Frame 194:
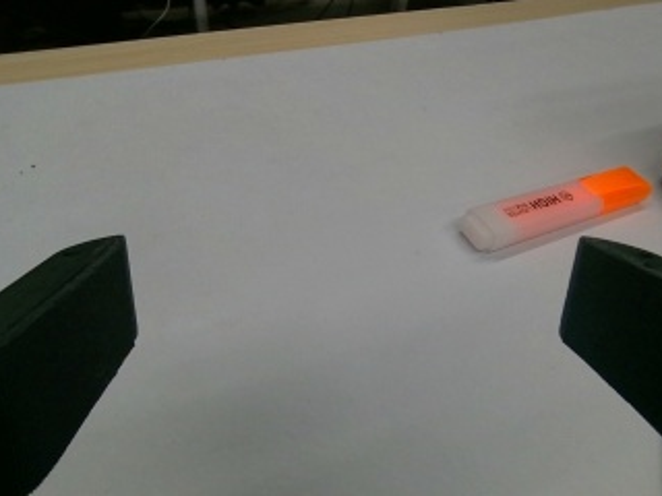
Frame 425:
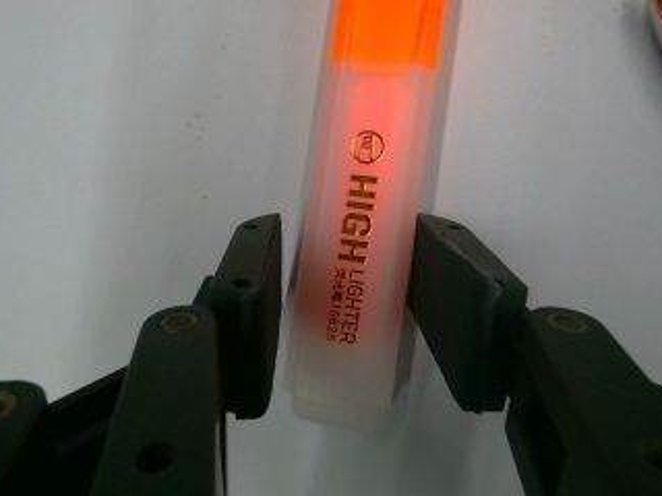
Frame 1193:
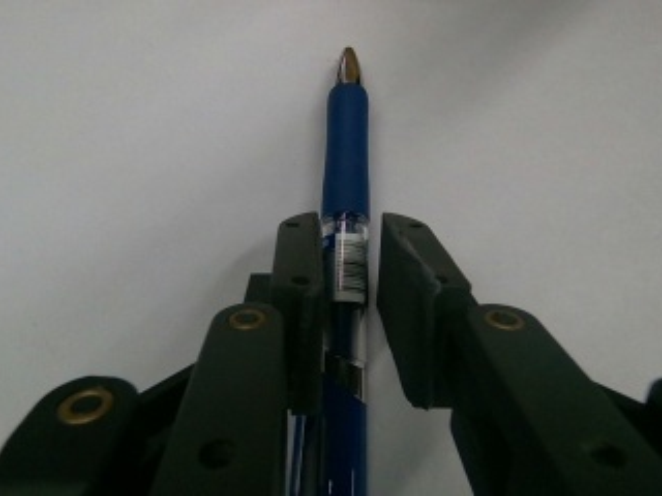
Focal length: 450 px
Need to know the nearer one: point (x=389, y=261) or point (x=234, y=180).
Point (x=389, y=261)
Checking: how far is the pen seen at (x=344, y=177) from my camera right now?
10.1cm
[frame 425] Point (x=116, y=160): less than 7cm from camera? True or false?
False
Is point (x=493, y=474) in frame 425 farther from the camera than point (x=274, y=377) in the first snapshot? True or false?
False
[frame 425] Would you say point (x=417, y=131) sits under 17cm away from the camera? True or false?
True
